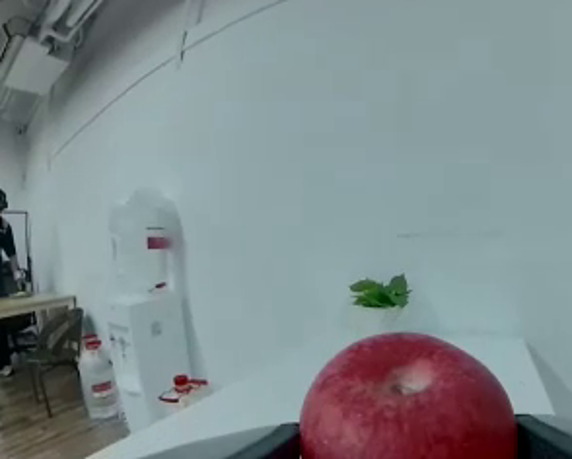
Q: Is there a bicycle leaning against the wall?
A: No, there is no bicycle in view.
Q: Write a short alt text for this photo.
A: A round red fruit sits between gripper fingers in a white-walled room with a water dispenser.
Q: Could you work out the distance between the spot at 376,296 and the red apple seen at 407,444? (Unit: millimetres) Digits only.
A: 788
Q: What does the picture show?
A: It shows a close view of a round red fruit at a gripper, with a white surface, green leaves, a water dispenser and a person at a table in the background.
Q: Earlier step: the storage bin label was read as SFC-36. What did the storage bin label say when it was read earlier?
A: It said SFC-36.
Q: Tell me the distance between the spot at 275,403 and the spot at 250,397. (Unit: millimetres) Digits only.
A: 61
